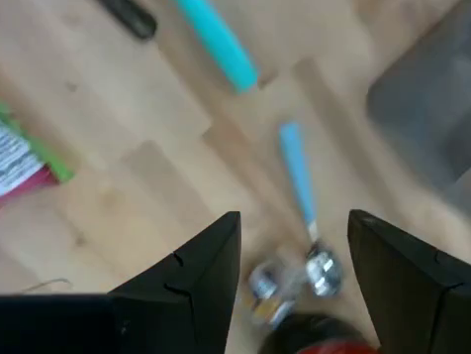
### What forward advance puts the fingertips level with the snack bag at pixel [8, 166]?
About 85 mm

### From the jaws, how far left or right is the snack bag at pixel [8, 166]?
169 mm left

